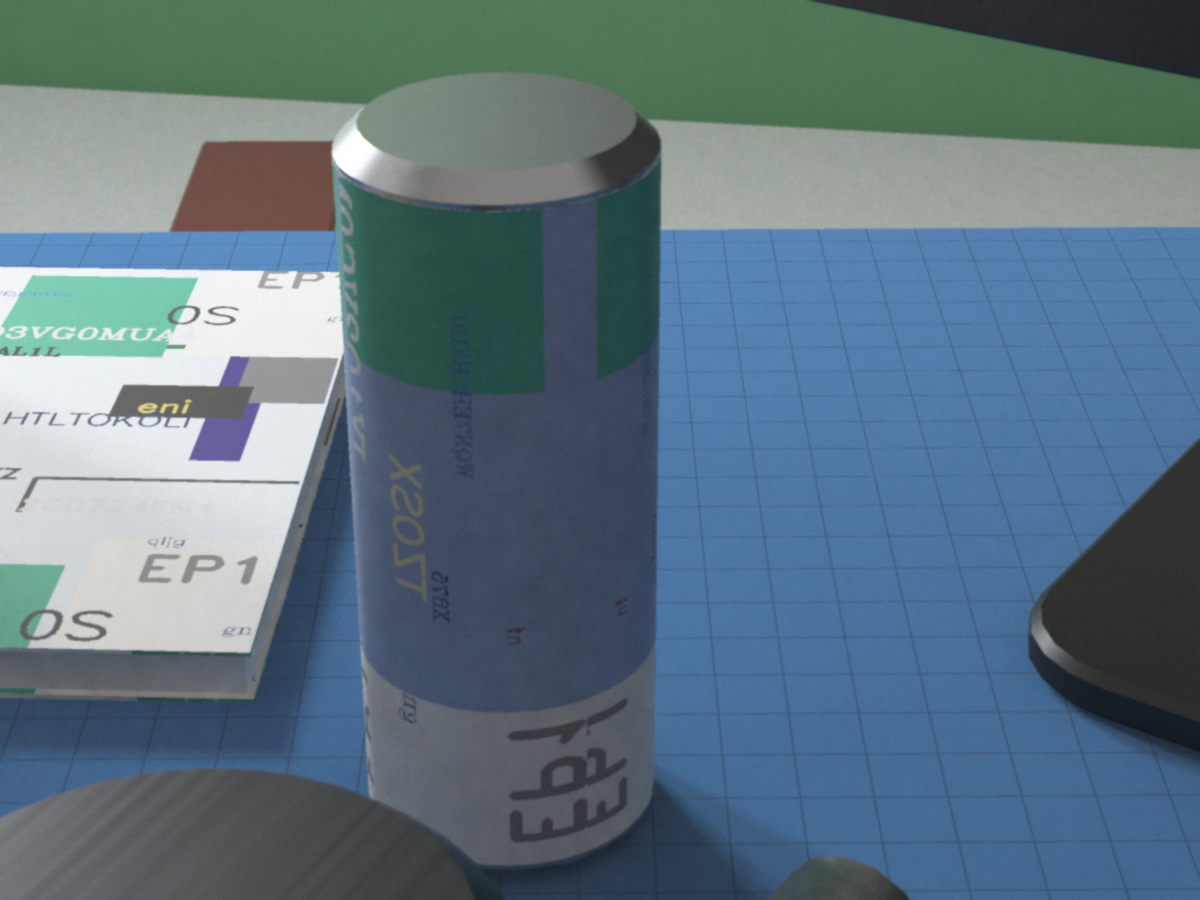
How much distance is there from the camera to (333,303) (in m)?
0.614

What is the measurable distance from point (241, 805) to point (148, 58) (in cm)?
329.1

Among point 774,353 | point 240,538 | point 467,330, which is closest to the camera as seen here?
point 467,330

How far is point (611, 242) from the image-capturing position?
37.4 cm

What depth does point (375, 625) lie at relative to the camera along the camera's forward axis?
1.353 ft

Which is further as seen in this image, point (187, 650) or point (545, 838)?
point (187, 650)

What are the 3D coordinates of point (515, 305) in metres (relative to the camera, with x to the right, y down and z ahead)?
(-0.013, -0.022, 0.371)

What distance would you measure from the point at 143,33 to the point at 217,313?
9.529 ft

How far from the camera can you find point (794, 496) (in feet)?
1.802

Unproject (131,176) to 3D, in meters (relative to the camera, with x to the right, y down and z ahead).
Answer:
(-0.618, -0.361, 3.161)

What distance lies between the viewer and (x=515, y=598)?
0.396 m

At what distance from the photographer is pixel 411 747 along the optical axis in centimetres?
41.7

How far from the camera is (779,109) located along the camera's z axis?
10.857 feet

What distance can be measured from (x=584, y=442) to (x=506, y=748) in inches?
2.32

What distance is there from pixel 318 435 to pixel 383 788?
0.141 m

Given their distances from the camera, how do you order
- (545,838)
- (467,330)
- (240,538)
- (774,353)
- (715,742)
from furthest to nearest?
(774,353) → (240,538) → (715,742) → (545,838) → (467,330)

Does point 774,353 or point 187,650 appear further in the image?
point 774,353

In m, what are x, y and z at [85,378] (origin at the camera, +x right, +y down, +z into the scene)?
(-0.124, -0.017, 0.576)

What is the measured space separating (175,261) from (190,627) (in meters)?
0.213

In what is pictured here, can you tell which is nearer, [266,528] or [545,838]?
[545,838]

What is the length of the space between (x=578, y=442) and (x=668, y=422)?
7.75 inches

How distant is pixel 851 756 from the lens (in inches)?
18.08

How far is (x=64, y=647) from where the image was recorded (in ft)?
1.547
